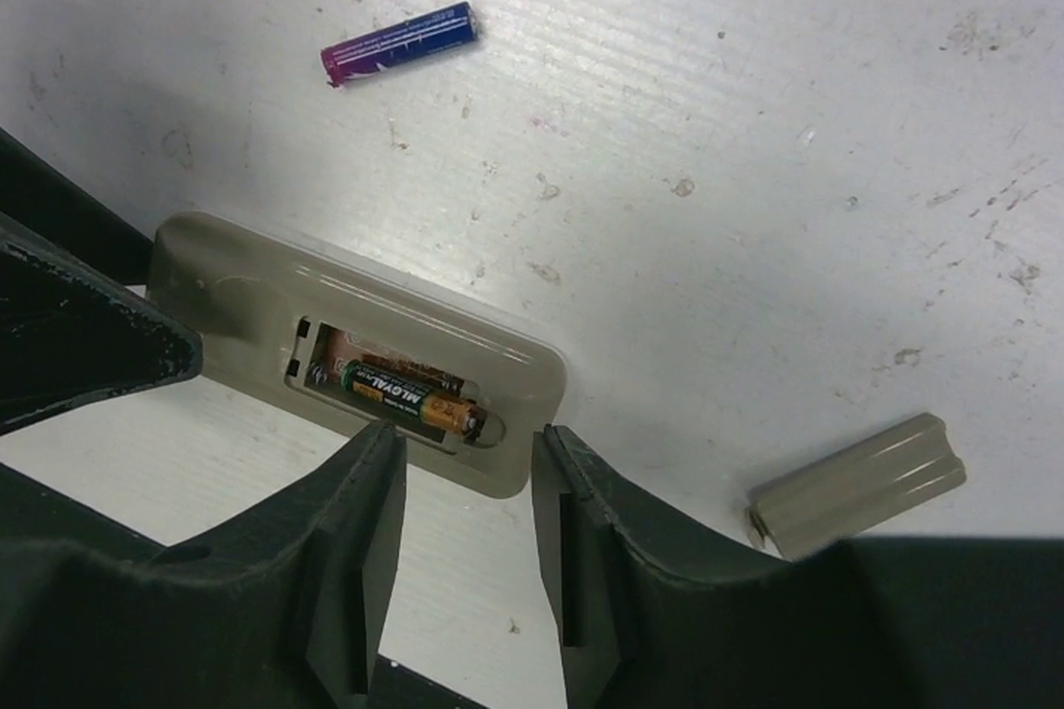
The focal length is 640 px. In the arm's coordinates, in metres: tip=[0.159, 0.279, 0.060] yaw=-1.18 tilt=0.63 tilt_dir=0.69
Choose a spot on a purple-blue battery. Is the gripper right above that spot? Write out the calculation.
Purple-blue battery: at (398, 42)
Going straight down, the gripper lands at: (493, 388)
Offset right in the picture ≈ -0.029 m
Offset up in the picture ≈ 0.092 m
Picture right, in the arm's axes = (cos(yaw), sin(yaw)) = (cos(-1.18), sin(-1.18)) = (0.381, -0.925)
Picture up, in the arm's axes = (-sin(yaw), cos(yaw)) = (0.925, 0.381)
Move = offset right * picture right + offset up * picture up = -0.029 * (0.381, -0.925) + 0.092 * (0.925, 0.381) = (0.074, 0.062) m
Target = tip + move = (0.159, 0.279) + (0.074, 0.062) = (0.233, 0.341) m
Distance to move = sqrt(0.074^2 + 0.062^2) = 0.097 m
Lined up (within 0.02 m)? 0.097 >= 0.02, so no
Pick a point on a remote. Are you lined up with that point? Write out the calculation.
Remote: at (228, 288)
Going straight down, the gripper lands at: (493, 388)
Offset right in the picture ≈ -0.079 m
Offset up in the picture ≈ 0.025 m
Picture right, in the arm's axes = (cos(yaw), sin(yaw)) = (cos(-1.18), sin(-1.18)) = (0.381, -0.925)
Picture up, in the arm's axes = (-sin(yaw), cos(yaw)) = (0.925, 0.381)
Move = offset right * picture right + offset up * picture up = -0.079 * (0.381, -0.925) + 0.025 * (0.925, 0.381) = (-0.007, 0.083) m
Target = tip + move = (0.159, 0.279) + (-0.007, 0.083) = (0.152, 0.362) m
Distance to move = sqrt((-0.007)^2 + 0.083^2) = 0.083 m
Lined up (within 0.02 m)? 0.083 >= 0.02, so no
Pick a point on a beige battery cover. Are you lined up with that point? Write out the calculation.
Beige battery cover: at (860, 483)
Going straight down, the gripper lands at: (493, 388)
Offset right in the picture ≈ 0.105 m
Offset up in the picture ≈ -0.027 m
Picture right, in the arm's axes = (cos(yaw), sin(yaw)) = (cos(-1.18), sin(-1.18)) = (0.381, -0.925)
Picture up, in the arm's axes = (-sin(yaw), cos(yaw)) = (0.925, 0.381)
Move = offset right * picture right + offset up * picture up = 0.105 * (0.381, -0.925) + (-0.027) * (0.925, 0.381) = (0.015, -0.107) m
Target = tip + move = (0.159, 0.279) + (0.015, -0.107) = (0.174, 0.172) m
Distance to move = sqrt(0.015^2 + (-0.107)^2) = 0.108 m
Lined up (within 0.02 m)? 0.108 >= 0.02, so no
